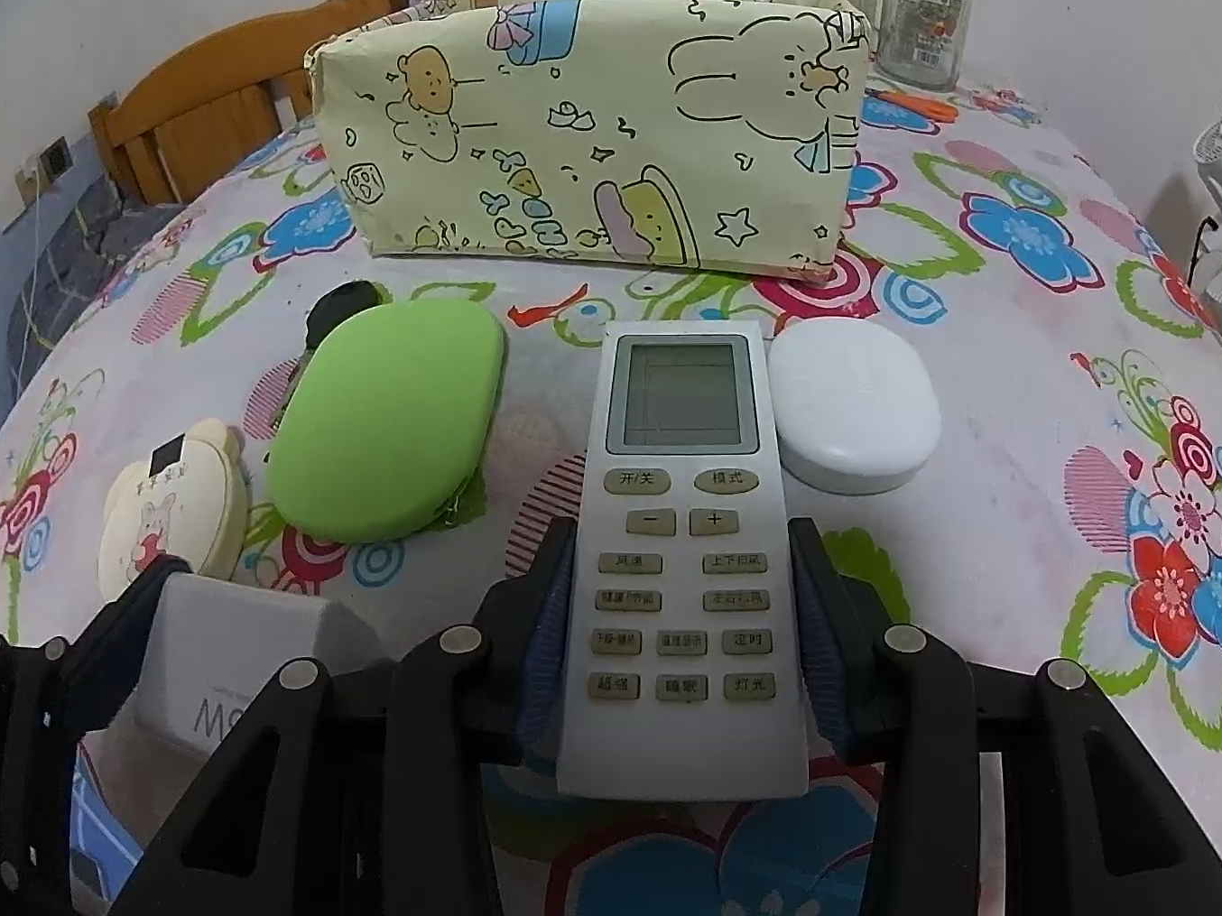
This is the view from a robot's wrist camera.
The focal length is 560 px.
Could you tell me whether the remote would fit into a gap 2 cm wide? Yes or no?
no

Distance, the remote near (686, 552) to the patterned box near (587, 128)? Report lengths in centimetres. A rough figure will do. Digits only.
13

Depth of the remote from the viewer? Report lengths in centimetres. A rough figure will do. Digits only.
11

